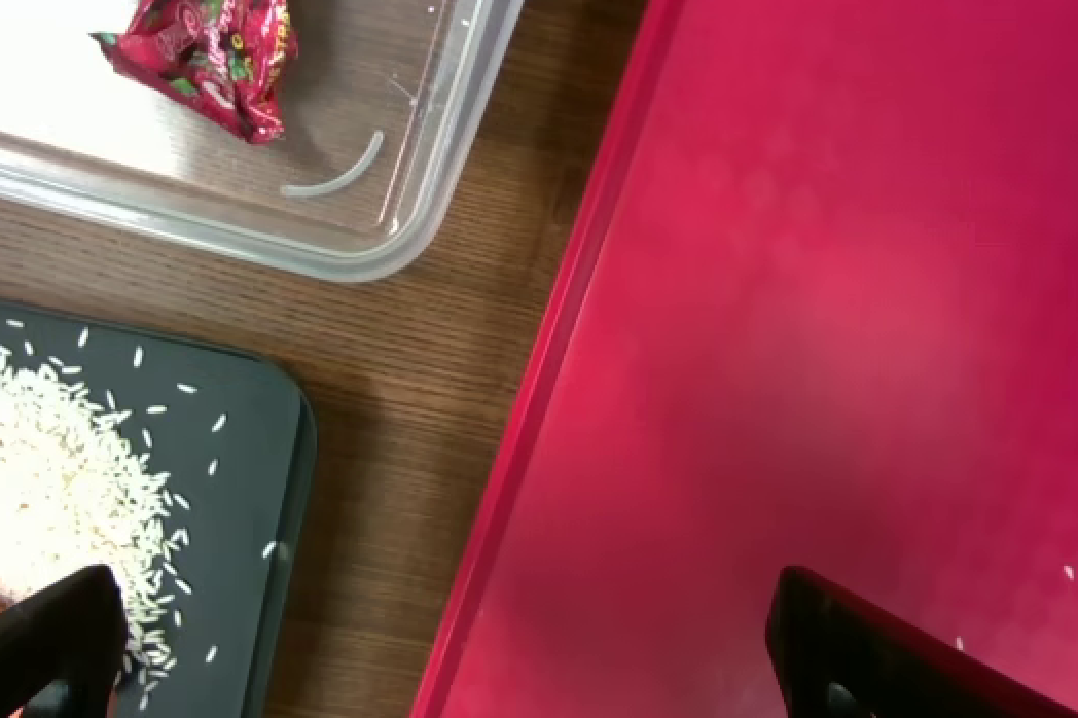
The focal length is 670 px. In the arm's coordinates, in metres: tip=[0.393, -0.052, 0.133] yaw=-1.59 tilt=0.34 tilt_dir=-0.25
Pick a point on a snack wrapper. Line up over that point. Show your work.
Snack wrapper: at (184, 27)
Where the gripper would land: (416, 408)
Offset right in the image ≈ -0.065 m
Offset up in the image ≈ 0.114 m
Image right, in the arm's axes = (cos(yaw), sin(yaw)) = (cos(-1.59), sin(-1.59)) = (-0.019, -1.000)
Image up, in the arm's axes = (-sin(yaw), cos(yaw)) = (1.000, -0.019)
Move = offset right × image right + offset up × image up = -0.065 × (-0.019, -1.000) + 0.114 × (1.000, -0.019) = (0.115, 0.063) m
Target = tip + move = (0.393, -0.052) + (0.115, 0.063) = (0.508, 0.011) m
Distance to move = √(0.115² + 0.063²) = 0.131 m
Lined up before the move (within 0.02 m)? 0.131 ≥ 0.02, so no
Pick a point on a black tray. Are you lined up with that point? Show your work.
Black tray: at (247, 500)
Where the gripper would land: (416, 408)
Offset right in the image ≈ -0.059 m
Offset up in the image ≈ -0.032 m
Image right, in the arm's axes = (cos(yaw), sin(yaw)) = (cos(-1.59), sin(-1.59)) = (-0.019, -1.000)
Image up, in the arm's axes = (-sin(yaw), cos(yaw)) = (1.000, -0.019)
Move = offset right × image right + offset up × image up = -0.059 × (-0.019, -1.000) + (-0.032) × (1.000, -0.019) = (-0.031, 0.060) m
Target = tip + move = (0.393, -0.052) + (-0.031, 0.060) = (0.362, 0.008) m
Distance to move = √((-0.031)² + 0.060²) = 0.068 m
Lined up (within 0.02 m)? 0.068 ≥ 0.02, so no
